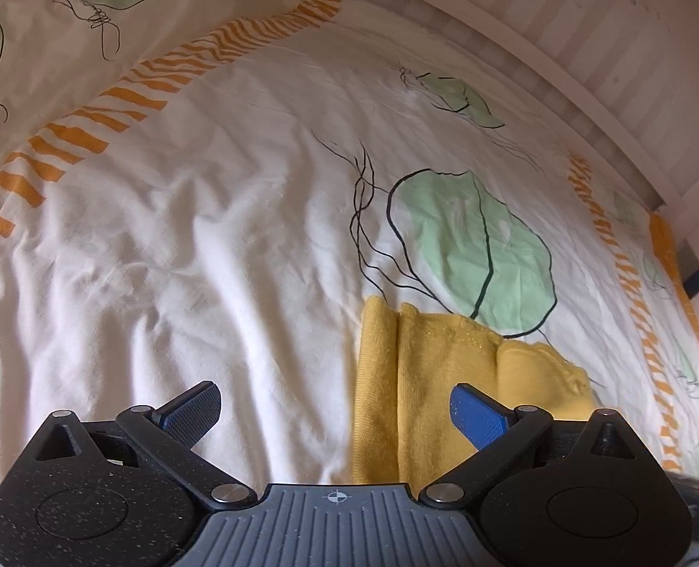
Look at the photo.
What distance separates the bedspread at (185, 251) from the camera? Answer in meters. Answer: 0.215 m
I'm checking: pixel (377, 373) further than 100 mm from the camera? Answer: yes
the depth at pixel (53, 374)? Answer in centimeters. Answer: 13.2 cm
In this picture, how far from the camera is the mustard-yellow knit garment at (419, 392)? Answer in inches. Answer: 8.8 in
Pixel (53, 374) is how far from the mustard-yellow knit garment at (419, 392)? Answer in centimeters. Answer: 21.5 cm
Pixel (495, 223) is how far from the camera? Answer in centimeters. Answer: 43.1 cm
